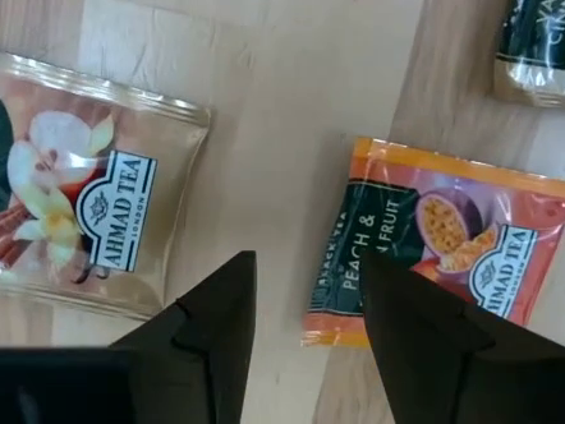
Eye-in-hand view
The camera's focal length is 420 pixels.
Query: Required end-effector translation to the pale sachet at x=47, y=194, in centimeters? Format: JSON Count left and down and forward as positive.
Result: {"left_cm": 7.2, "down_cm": -1.8, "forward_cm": 1.0}
Query: How far apart are the jaw tips and the orange sachet at x=450, y=238, in centimeters? Format: JSON
Result: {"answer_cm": 5.1}
